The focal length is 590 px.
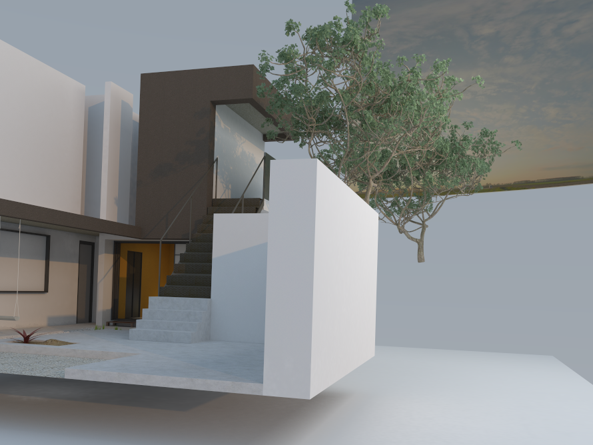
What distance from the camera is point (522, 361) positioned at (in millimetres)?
15071

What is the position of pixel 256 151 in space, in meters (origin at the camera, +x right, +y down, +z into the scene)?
(-1.08, -1.88, 15.96)

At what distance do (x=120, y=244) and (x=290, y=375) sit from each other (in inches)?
385

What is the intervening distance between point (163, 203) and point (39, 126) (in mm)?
3135

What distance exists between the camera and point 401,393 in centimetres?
972

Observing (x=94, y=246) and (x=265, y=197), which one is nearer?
(x=265, y=197)

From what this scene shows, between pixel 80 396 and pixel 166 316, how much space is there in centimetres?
204

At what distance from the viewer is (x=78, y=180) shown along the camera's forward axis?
1430 centimetres

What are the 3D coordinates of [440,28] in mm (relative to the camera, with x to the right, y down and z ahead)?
(5619, -7560, 23831)

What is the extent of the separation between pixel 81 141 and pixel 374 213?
8.38 meters

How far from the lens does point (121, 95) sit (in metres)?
14.7

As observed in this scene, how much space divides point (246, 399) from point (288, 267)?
149 inches

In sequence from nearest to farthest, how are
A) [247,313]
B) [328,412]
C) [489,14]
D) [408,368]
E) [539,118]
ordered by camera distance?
1. [328,412]
2. [247,313]
3. [408,368]
4. [539,118]
5. [489,14]

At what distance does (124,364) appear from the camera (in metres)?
6.80

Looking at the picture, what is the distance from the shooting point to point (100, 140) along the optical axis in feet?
49.8

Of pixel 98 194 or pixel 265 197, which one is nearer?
pixel 265 197

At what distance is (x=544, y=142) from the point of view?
21.0 meters

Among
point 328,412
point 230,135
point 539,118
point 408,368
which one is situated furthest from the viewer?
point 539,118

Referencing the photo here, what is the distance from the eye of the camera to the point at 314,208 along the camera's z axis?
5.80m

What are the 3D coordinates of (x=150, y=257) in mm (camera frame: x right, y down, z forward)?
(-3950, 947, 15847)

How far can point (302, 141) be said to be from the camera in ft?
44.4

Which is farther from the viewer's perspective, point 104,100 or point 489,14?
point 489,14

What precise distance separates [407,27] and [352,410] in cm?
1974
